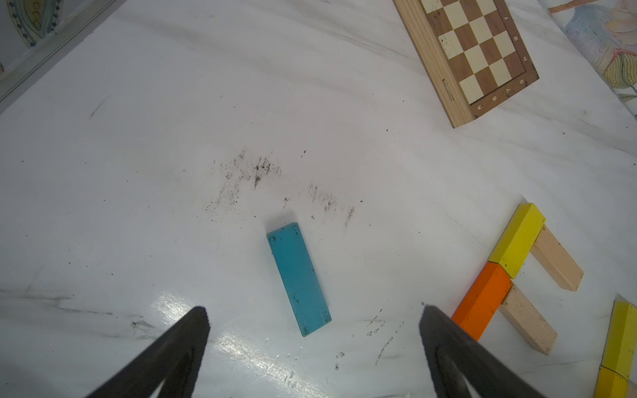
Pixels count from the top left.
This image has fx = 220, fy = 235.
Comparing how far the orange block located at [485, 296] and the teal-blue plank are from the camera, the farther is the orange block.
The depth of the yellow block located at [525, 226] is 10.6 inches.
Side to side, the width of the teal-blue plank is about 1.1 inches.
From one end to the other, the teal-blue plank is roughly 3.5 inches.
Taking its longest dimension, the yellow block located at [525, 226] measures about 3.4 inches.
